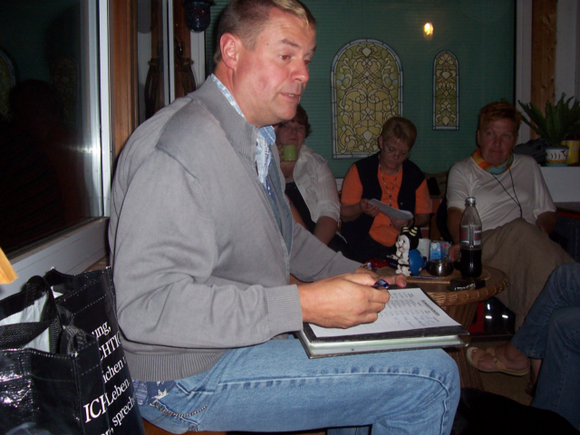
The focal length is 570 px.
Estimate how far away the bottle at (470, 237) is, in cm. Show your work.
Opposite edges: (470, 197), (470, 278)
Real span ≈ 24.4 cm
Span in pixels = 278 − 197 = 81 px
Distance from the camera = focal length × real span / span in pixels = 570 × 24.4 / 81 = 171.7 cm
